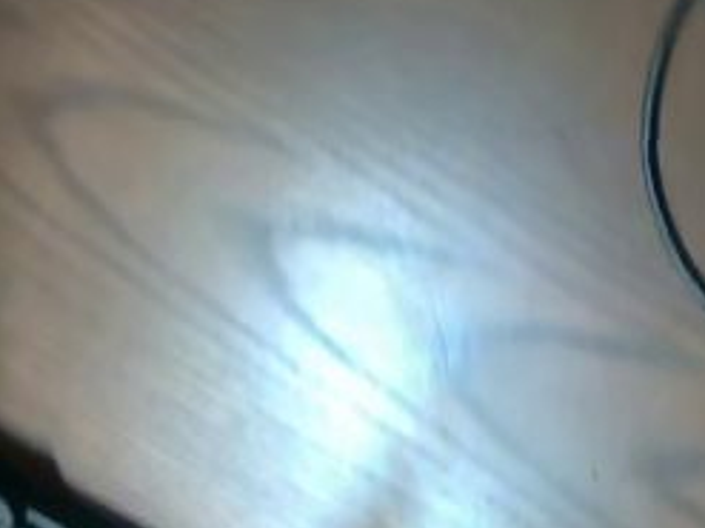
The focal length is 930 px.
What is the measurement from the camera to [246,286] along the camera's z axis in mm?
404

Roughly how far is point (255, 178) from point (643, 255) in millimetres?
160

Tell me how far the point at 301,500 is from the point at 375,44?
0.20 meters

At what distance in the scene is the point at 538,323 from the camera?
36.6 cm

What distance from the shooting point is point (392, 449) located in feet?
1.31

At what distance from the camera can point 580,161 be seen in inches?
13.59

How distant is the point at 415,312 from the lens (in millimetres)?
382

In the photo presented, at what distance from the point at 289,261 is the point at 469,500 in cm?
12.8

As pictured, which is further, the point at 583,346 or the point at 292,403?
the point at 292,403

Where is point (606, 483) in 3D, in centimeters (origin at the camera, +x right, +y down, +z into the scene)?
(10.5, 9.1, 37.3)

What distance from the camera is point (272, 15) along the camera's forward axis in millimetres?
371

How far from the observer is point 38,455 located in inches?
18.24

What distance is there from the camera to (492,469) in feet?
1.27

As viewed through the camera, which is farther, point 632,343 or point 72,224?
point 72,224

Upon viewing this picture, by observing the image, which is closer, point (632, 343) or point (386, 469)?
point (632, 343)

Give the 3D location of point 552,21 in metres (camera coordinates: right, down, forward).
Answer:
(0.074, -0.089, 0.336)

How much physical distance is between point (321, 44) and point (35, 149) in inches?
5.58

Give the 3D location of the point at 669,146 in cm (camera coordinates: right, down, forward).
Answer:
(11.7, -4.3, 33.3)

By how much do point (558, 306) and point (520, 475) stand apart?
0.08 m

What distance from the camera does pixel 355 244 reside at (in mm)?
383

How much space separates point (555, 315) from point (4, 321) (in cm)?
25.8
